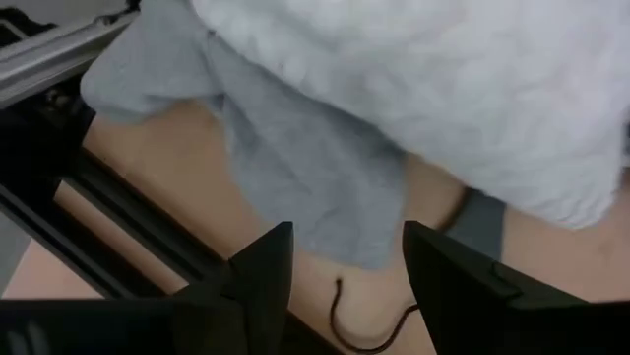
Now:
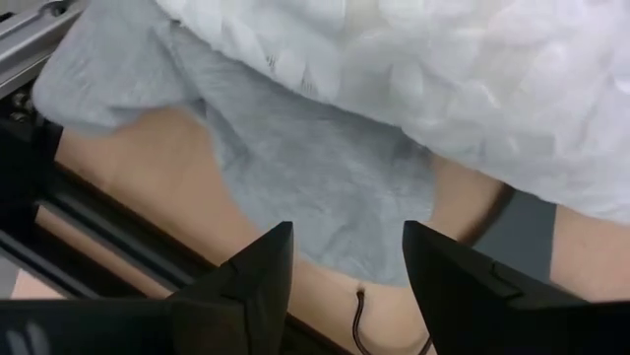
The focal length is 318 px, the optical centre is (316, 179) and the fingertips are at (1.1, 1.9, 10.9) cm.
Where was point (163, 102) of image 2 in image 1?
[193, 93]
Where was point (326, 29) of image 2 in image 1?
[324, 44]
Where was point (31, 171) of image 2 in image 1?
[61, 151]
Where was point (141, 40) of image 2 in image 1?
[181, 44]
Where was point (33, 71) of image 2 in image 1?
[77, 69]
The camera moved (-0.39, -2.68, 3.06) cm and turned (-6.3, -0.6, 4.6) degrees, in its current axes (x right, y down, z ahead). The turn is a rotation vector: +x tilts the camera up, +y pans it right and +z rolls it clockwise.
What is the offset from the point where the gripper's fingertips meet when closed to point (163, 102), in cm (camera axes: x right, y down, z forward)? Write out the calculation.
Match in image 1: (193, 93)
Lens distortion: small
Without the rotation = (193, 93) rotated by (6.3, 0.6, -4.6) degrees = (184, 65)
Disparity in y = 65 - 102 = -37 px
Pixels from centre = 65 - 179 = -114 px
Depth = (focal length * move down - pixels from centre * move ahead) / disparity = (318 * (-2.68) - (-114) * 3.06) / (-37) = (-852.24 - (-348.84)) / (-37) = -503.4 / (-37) = 13.6 cm
Right of the camera = (x - centre x) * depth / focal length = (163 - 316) * 13.6 / 318 = -6.5 cm
Down from the camera = (y - centre y) * depth / focal length = (102 - 179) * 13.6 / 318 = -3.3 cm
Offset = (right, down, depth) - fingertips = (-6.5, -3.3, 13.6) - (1.1, 1.9, 10.9) = (-7.6, -5.2, 2.7) cm
Is that point where the fingertips would close? no
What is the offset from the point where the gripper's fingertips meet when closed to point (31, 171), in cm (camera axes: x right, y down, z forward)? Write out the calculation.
Match in image 1: (61, 151)
Lens distortion: small
Without the rotation = (61, 151) rotated by (6.3, 0.6, -4.6) degrees = (61, 136)
Disparity in y = 136 - 171 = -35 px
Pixels from centre = 136 - 179 = -43 px
Depth = (focal length * move down - pixels from centre * move ahead) / disparity = (318 * (-2.68) - (-43) * 3.06) / (-35) = (-852.24 - (-131.58)) / (-35) = -720.66 / (-35) = 20.6 cm
Right of the camera: about -18.7 cm
Down from the camera: about -0.5 cm
Offset = (right, down, depth) - fingertips = (-18.7, -0.5, 20.6) - (1.1, 1.9, 10.9) = (-19.8, -2.4, 9.7) cm
Is that point where the fingertips would close? no
